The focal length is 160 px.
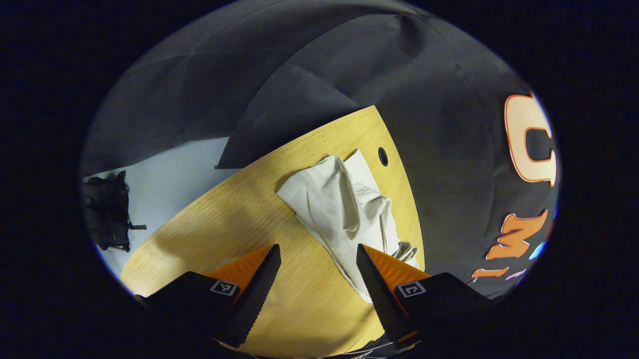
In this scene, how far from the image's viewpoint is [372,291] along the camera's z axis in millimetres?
86

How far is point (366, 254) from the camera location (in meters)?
0.12

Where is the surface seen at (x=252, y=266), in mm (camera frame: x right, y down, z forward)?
(-49, 70, 96)

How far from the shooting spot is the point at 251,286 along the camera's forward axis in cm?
7.0

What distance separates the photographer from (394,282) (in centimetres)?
7.5

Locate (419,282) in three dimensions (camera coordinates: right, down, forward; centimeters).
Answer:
(5.9, 6.7, 6.3)

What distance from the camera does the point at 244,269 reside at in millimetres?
89

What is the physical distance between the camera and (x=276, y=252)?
0.13 meters

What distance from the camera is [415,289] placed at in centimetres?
5.7

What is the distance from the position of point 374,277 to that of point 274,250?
87 mm

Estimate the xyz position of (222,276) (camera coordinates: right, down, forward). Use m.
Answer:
(-0.065, 0.071, 0.075)

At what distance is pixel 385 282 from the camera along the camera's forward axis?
78 mm

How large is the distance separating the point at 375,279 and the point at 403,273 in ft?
0.07

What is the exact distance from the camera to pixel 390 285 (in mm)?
73

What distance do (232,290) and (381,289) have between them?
0.09m
